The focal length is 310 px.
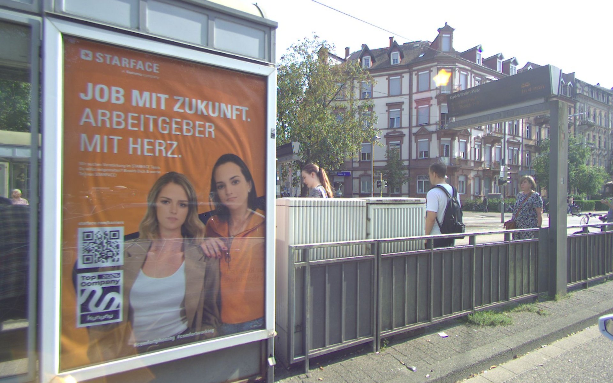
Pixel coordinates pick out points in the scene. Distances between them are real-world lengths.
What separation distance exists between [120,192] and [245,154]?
78 centimetres

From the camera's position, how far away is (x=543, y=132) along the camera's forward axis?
44.5 meters

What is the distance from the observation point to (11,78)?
156cm

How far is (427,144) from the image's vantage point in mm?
34358

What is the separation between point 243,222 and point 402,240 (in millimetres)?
1580

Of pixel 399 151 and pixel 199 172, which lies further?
pixel 399 151

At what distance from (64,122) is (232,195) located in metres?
0.98

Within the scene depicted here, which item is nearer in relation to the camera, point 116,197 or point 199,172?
point 116,197

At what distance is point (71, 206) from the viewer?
1.69 meters

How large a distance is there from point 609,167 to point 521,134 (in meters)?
26.3

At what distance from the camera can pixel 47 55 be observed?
162 cm

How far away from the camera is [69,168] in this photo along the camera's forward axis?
1.69 metres

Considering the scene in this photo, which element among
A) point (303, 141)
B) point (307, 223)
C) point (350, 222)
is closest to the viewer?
point (307, 223)

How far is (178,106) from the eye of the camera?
195 cm

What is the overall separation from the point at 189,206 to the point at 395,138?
36.4m

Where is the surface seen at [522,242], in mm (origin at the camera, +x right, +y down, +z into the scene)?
(3507, 774, 5162)

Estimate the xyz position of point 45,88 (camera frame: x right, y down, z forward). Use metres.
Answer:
(-1.35, -0.52, 1.61)

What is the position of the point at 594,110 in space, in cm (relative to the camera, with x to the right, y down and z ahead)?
(4750, -1335, 5232)

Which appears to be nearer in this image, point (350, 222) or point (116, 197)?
point (116, 197)

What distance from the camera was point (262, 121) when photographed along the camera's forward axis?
7.20ft

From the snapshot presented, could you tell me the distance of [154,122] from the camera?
1.87 metres

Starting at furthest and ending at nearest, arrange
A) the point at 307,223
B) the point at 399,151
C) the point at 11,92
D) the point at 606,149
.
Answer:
1. the point at 606,149
2. the point at 399,151
3. the point at 307,223
4. the point at 11,92

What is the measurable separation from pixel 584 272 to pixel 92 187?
21.6 feet
